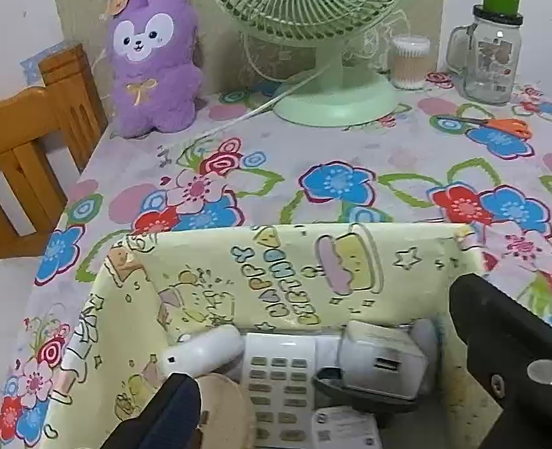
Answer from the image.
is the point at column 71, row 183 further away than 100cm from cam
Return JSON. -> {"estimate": false}
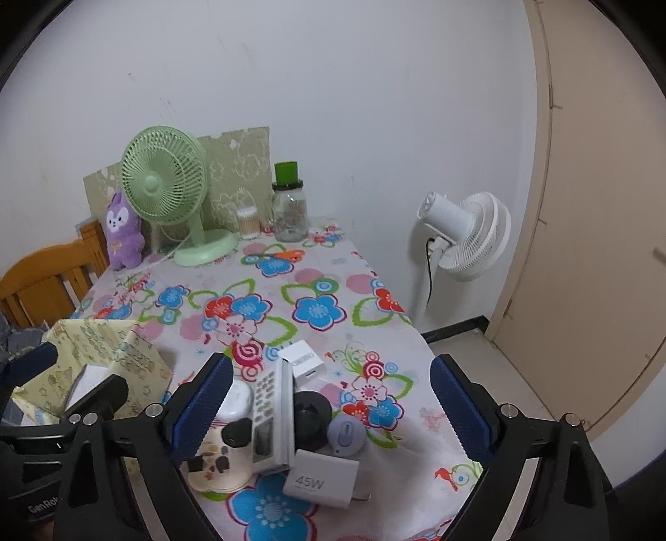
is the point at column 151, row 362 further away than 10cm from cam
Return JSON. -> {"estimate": true}
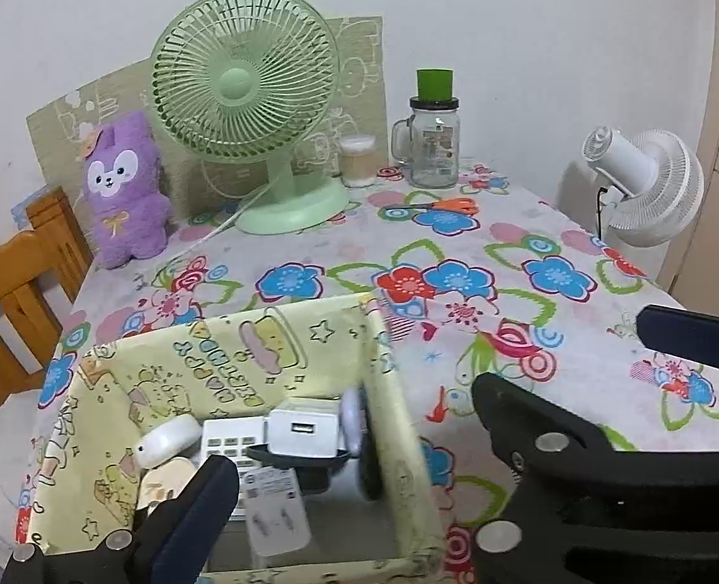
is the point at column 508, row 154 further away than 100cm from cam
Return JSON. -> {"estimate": false}
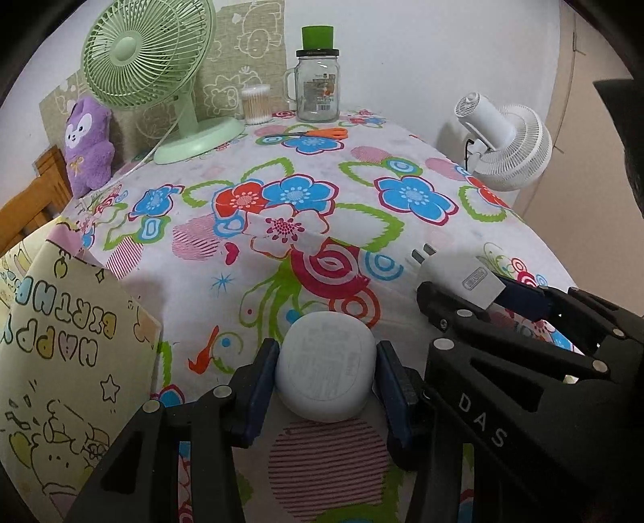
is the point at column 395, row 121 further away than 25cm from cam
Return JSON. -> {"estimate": true}
